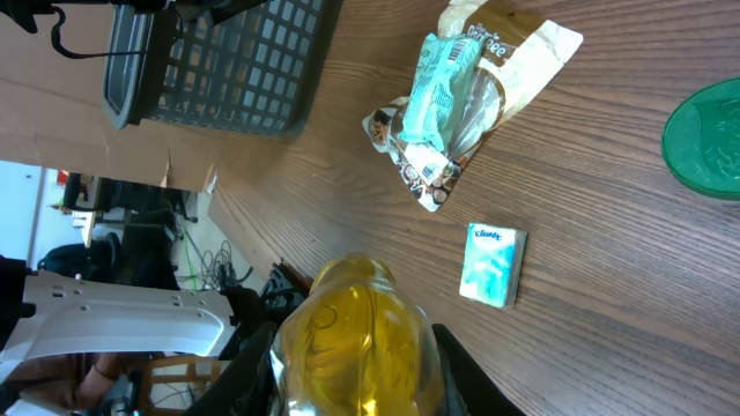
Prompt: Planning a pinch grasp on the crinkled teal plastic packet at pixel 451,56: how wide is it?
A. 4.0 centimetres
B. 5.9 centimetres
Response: B

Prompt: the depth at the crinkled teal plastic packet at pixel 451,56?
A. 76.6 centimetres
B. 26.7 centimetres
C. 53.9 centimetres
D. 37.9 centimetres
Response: D

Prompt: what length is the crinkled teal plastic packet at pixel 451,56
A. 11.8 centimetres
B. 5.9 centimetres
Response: A

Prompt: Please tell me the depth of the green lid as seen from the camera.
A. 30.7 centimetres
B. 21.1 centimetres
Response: B

